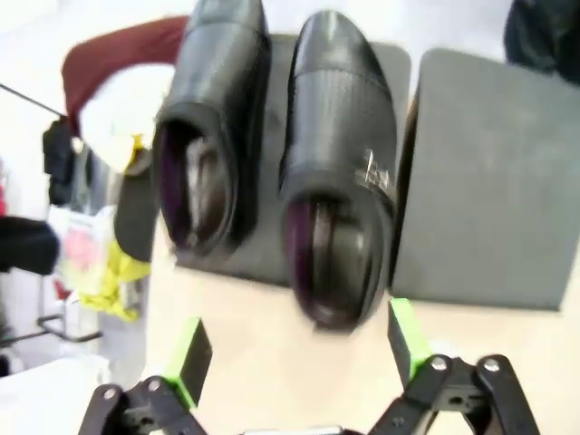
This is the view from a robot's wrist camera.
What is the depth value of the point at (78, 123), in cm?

73.2

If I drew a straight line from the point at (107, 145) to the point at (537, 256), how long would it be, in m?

0.984

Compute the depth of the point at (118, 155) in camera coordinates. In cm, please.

86.1

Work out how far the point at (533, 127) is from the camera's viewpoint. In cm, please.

24.8

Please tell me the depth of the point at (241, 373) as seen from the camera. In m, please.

0.389

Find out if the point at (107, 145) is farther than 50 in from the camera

No.

